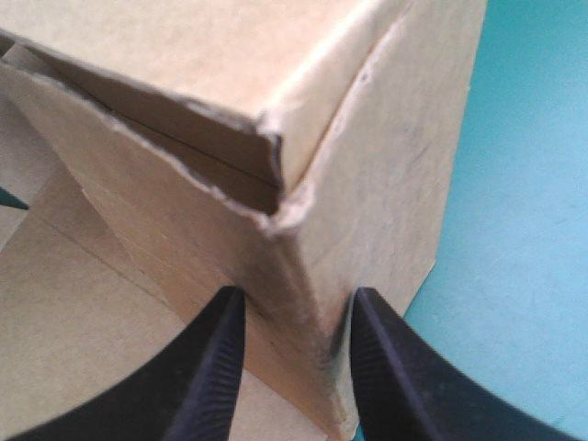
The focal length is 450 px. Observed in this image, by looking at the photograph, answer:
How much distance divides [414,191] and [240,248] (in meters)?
0.068

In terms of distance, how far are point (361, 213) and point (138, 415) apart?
6.2 centimetres

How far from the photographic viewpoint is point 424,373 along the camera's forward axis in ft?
0.260

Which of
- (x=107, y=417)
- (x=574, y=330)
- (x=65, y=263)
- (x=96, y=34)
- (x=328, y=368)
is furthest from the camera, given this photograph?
(x=65, y=263)

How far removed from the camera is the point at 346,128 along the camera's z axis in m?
0.082

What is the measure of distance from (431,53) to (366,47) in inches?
1.20

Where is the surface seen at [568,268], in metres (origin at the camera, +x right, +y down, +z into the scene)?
(0.141, 0.036, 0.235)

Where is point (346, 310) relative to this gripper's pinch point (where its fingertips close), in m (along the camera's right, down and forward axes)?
(0.013, -0.001, 0.003)

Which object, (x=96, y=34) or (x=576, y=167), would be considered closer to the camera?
(x=96, y=34)

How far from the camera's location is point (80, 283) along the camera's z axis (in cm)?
30.1

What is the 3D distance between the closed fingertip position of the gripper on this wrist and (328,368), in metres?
0.023

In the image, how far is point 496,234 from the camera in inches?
9.88

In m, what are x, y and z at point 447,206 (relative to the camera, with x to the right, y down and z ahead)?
(0.090, 0.004, 0.264)

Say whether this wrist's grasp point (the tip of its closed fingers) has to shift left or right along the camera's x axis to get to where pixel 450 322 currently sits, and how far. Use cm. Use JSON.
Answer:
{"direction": "right", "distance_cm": 8.1}

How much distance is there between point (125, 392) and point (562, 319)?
0.224 metres

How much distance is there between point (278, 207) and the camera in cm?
8.0

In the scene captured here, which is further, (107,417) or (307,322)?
(307,322)

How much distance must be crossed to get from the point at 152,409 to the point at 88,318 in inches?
9.93

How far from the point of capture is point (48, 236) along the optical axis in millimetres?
320

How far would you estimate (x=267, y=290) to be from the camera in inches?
4.19

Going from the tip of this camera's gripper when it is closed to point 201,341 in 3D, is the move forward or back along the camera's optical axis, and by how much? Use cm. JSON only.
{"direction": "back", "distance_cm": 3.4}

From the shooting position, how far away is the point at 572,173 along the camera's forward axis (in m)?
0.252

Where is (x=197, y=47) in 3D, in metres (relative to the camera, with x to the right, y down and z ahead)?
(-0.017, -0.027, 0.080)

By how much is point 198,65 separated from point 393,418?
69 millimetres

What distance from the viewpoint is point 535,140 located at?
266 mm

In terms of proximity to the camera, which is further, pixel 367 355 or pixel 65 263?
pixel 65 263

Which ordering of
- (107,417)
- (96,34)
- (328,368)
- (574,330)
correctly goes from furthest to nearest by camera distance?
(574,330)
(328,368)
(96,34)
(107,417)
